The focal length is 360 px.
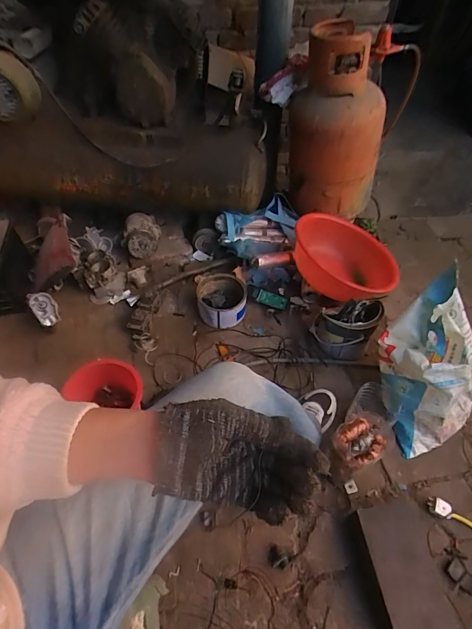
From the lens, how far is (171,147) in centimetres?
108.8

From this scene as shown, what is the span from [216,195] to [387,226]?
742mm

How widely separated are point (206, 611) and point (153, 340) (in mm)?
643

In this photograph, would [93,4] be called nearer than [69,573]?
No

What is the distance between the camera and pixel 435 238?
4.696 ft

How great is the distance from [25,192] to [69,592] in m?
1.175

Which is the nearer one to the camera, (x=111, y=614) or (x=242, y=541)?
(x=111, y=614)

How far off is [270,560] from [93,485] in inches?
20.14

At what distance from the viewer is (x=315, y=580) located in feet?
2.359

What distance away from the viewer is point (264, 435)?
296 mm

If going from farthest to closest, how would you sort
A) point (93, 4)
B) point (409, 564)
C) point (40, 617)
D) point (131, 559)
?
point (93, 4), point (409, 564), point (131, 559), point (40, 617)

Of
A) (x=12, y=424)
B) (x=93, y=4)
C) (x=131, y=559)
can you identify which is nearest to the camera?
(x=12, y=424)

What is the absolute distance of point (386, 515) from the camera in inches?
29.18

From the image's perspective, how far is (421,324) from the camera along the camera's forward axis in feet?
2.812

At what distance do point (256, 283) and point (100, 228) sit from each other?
1.960 ft

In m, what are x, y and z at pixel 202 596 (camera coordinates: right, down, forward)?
(-0.063, 0.538, 0.688)

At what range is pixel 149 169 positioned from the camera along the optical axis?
43.60 inches

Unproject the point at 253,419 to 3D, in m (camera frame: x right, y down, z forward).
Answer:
(0.014, 0.087, 0.299)

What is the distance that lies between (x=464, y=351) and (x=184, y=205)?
0.896 m

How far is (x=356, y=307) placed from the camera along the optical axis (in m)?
0.964

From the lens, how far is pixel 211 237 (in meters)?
1.287

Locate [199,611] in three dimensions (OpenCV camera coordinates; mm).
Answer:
(-69, 553, 674)

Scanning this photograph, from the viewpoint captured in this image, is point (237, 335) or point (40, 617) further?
point (237, 335)
